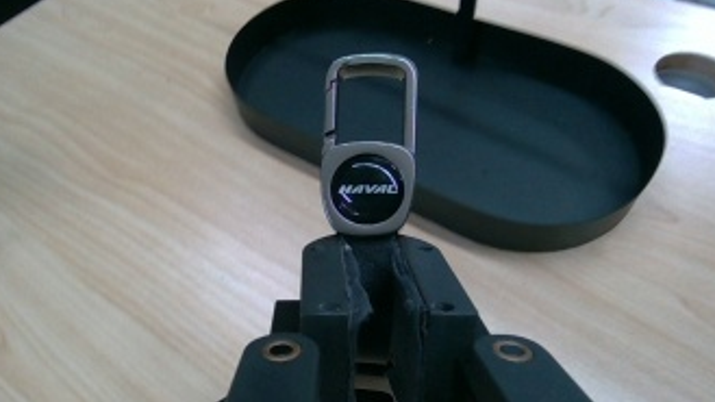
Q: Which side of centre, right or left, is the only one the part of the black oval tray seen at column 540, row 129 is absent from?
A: left
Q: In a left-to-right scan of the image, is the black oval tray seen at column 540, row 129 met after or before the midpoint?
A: after
